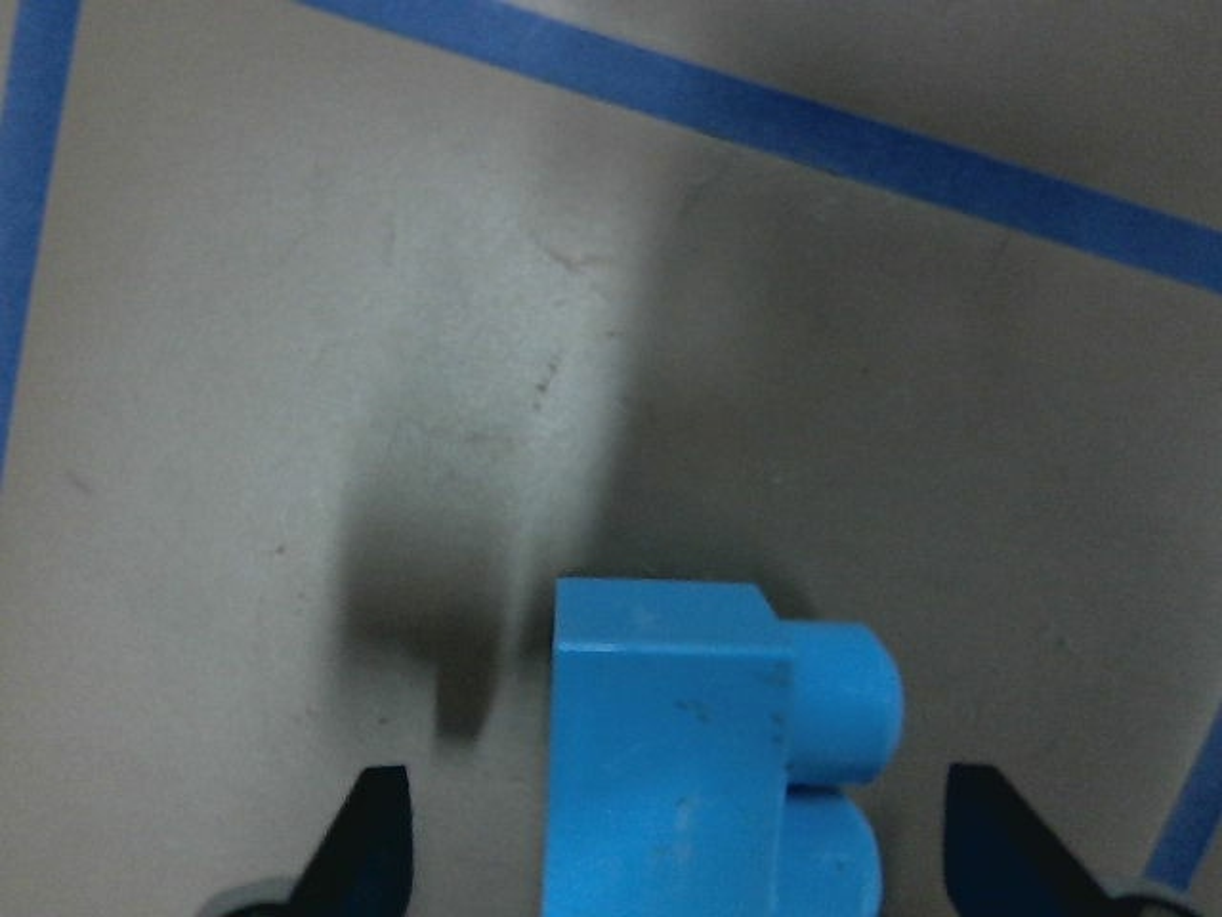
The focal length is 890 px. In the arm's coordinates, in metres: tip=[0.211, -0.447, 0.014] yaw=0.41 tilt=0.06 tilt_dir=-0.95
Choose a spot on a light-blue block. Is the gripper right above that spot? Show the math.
Light-blue block: at (715, 721)
Going straight down, the gripper lands at: (684, 779)
Offset right in the image ≈ 0.002 m
Offset up in the image ≈ 0.023 m
Image right, in the arm's axes = (cos(yaw), sin(yaw)) = (cos(0.41), sin(0.41)) = (0.917, 0.399)
Image up, in the arm's axes = (-sin(yaw), cos(yaw)) = (-0.399, 0.917)
Move = offset right × image right + offset up × image up = 0.002 × (0.917, 0.399) + 0.023 × (-0.399, 0.917) = (-0.007, 0.022) m
New position = tip + move = (0.211, -0.447) + (-0.007, 0.022) = (0.204, -0.425) m
Distance to move = √((-0.007)² + 0.022²) = 0.023 m
Lined up (within 0.02 m)? 0.023 ≥ 0.02, so no
